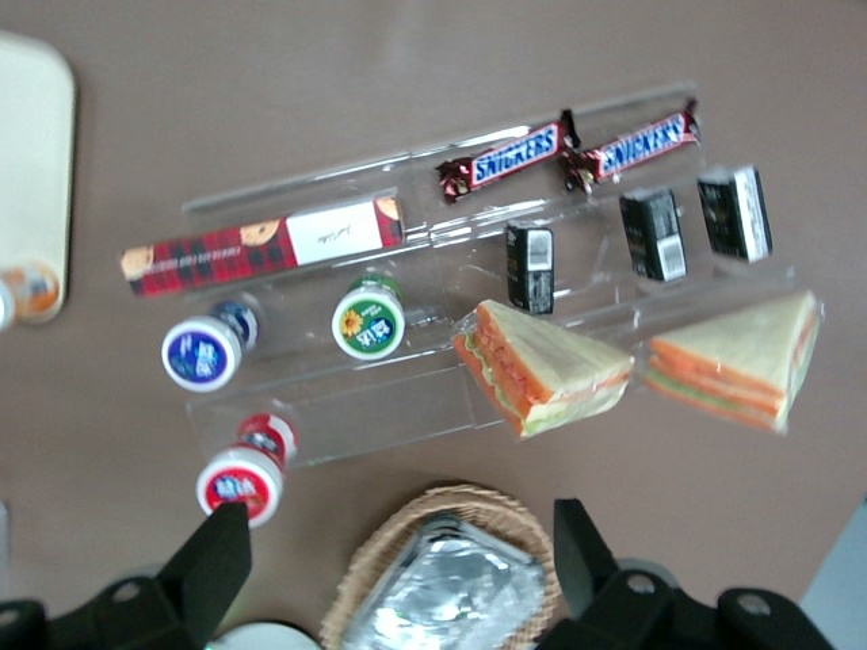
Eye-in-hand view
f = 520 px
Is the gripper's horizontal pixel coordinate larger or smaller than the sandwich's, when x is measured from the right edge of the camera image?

larger

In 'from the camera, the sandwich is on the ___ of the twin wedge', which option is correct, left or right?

right

